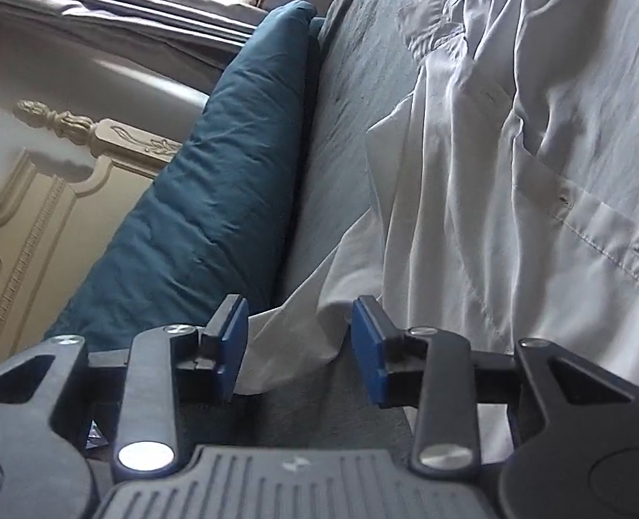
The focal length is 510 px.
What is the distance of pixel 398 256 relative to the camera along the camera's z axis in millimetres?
418

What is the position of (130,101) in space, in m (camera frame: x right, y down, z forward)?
(-0.667, -0.547, 1.645)

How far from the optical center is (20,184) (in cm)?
130.2

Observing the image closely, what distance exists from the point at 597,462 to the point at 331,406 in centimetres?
44.8

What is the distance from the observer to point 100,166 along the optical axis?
57.24 inches

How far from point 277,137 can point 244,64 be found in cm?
21.9

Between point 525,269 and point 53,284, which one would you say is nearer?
point 525,269

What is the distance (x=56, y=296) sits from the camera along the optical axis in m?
1.215

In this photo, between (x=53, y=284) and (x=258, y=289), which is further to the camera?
(x=53, y=284)

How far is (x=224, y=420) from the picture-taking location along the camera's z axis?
0.653m

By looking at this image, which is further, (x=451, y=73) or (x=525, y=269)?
(x=451, y=73)

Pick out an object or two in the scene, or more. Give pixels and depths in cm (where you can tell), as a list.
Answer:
- white shirt [592,121]: 24.4 cm
- grey bed [354,4]
- long blue pillow [212,189]: 81.9 cm

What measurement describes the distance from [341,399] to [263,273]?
320mm

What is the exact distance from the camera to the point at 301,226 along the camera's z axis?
783 mm

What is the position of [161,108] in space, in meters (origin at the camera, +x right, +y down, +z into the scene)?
(-0.553, -0.523, 1.668)

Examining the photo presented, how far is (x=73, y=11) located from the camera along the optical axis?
146.1 centimetres

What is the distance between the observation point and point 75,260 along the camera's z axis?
128.5 cm

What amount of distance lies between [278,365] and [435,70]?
0.326 metres
